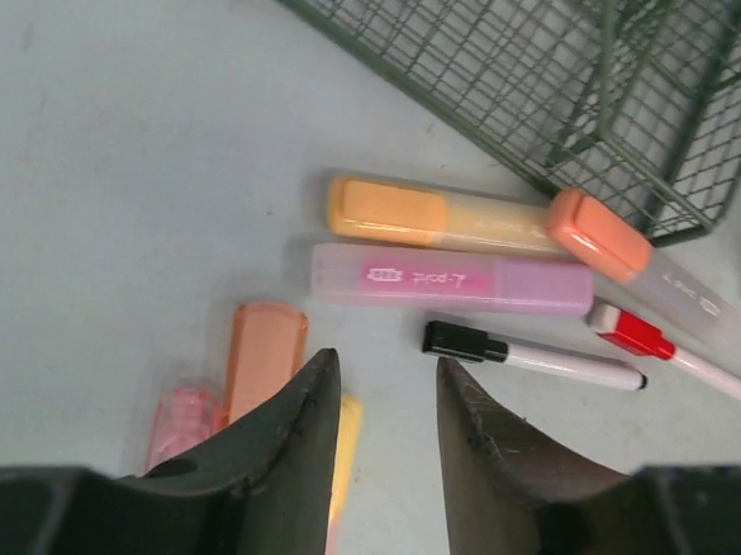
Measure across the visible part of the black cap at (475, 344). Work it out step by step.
Actual span: about 3.5 cm
Endpoints: (425, 335), (507, 351)
Span in the image = sqrt((507 - 425)^2 + (351 - 335)^2) = 84 px
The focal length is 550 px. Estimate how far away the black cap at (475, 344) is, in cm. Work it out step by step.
Depth = focal length * actual span / span in the image = 550 * 3.5 / 84 = 22.9 cm
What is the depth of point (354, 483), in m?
0.208
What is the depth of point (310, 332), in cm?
21.2
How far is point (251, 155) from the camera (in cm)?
21.5
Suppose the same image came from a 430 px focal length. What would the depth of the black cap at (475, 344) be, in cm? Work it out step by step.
Depth = focal length * actual span / span in the image = 430 * 3.5 / 84 = 17.9 cm
